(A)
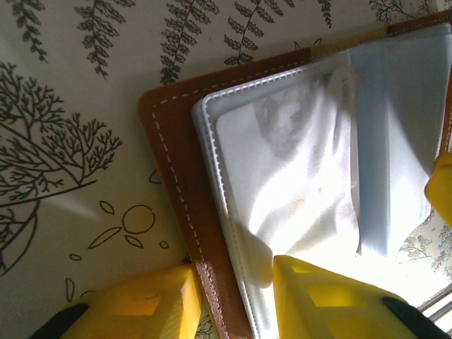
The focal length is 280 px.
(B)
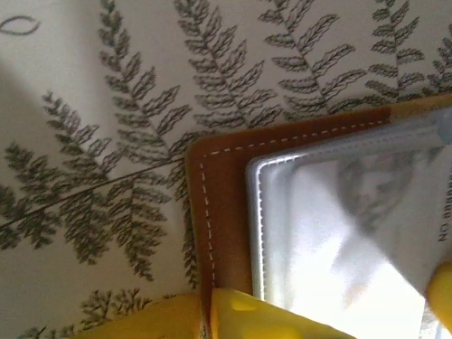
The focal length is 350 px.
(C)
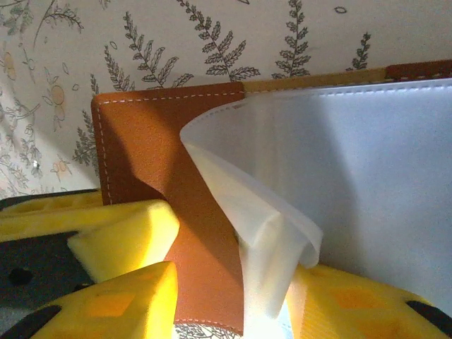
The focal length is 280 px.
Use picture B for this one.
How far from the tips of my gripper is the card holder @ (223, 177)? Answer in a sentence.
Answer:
The gap from the gripper tips to the card holder @ (223, 177) is around 4 cm.
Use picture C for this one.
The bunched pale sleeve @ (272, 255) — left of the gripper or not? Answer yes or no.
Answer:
no
